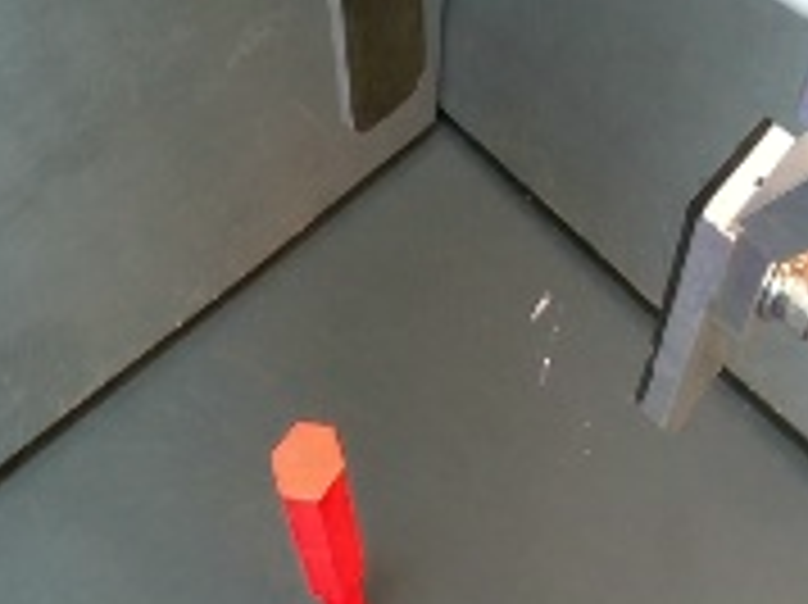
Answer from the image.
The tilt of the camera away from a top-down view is 43 degrees.
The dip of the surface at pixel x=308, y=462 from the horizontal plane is 2 degrees.
